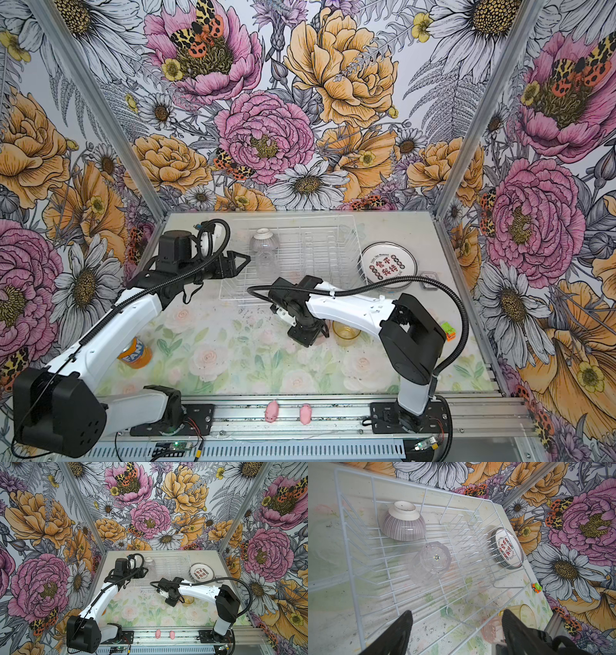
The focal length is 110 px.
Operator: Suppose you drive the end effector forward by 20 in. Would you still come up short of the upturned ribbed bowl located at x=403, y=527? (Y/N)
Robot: N
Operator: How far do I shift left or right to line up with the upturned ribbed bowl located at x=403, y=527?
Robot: left 4.9 in
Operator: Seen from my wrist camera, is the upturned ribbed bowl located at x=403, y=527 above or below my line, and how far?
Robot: up 1.1 in
